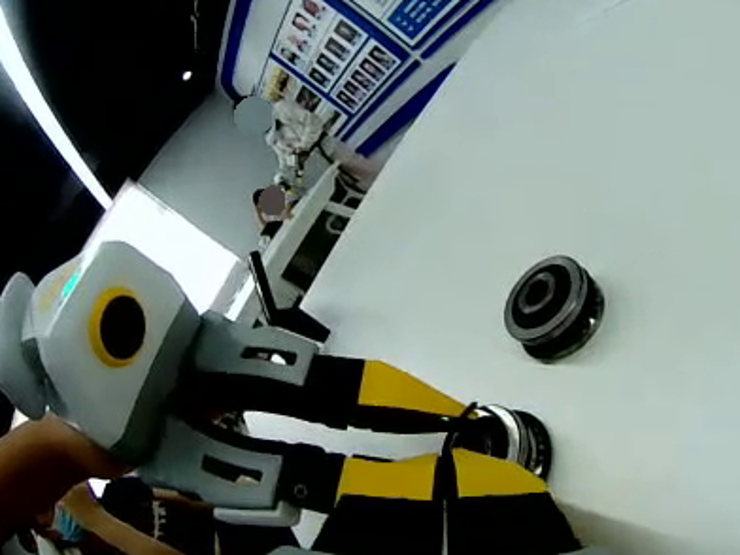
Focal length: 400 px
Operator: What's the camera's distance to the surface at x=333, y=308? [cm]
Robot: 49.1 centimeters
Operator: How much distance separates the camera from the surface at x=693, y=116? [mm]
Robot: 142 millimeters
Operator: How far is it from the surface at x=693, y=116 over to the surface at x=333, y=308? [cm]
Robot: 42.4 centimeters
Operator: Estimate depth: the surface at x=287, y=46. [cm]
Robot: 303.0 centimeters
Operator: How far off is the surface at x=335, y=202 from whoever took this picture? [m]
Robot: 2.110 meters
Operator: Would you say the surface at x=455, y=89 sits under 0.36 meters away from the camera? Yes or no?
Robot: No
